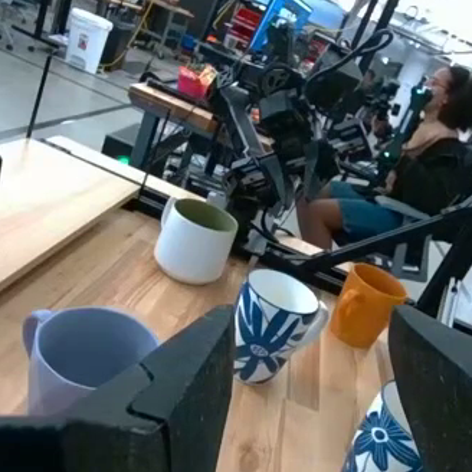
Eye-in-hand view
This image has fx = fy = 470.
Must the blue-grey mug at (x=87, y=341) go left or right to be in the horizontal centre of the picture? Answer: Right
In the direction the gripper is pointing, would moving 0.098 m leave the fingertips short of the blue-grey mug at (x=87, y=341)? Answer: Yes
In terms of the image's left and right, which way does the blue-flowered mug at (x=281, y=314) go to reach the blue-grey mug at (x=87, y=341)? Answer: Left
